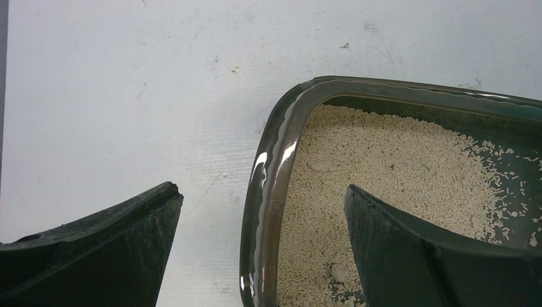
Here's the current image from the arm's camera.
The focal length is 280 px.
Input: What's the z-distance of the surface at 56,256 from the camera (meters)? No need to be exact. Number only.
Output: 0.07
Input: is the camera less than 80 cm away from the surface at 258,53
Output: yes
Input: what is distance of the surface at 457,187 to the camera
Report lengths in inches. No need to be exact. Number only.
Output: 12
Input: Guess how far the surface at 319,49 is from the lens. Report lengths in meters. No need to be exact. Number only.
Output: 0.34
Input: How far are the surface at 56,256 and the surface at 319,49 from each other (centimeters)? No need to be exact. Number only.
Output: 33
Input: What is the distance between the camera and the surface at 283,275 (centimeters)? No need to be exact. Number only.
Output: 30
